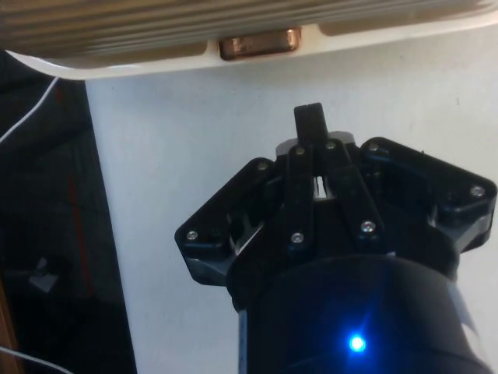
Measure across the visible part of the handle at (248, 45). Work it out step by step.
True size: about 4.2 cm
Edges: (219, 50), (300, 38)
Size in the image = sqrt((300 - 219)^2 + (50 - 38)^2) = 82 px
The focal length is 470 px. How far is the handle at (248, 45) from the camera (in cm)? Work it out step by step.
Depth = focal length * true size / size in the image = 470 * 4.2 / 82 = 24.1 cm
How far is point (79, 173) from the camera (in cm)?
145.2
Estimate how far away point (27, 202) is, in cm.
154.0
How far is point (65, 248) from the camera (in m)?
1.59
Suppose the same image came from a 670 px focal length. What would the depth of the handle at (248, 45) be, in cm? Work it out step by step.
Depth = focal length * true size / size in the image = 670 * 4.2 / 82 = 34.3 cm
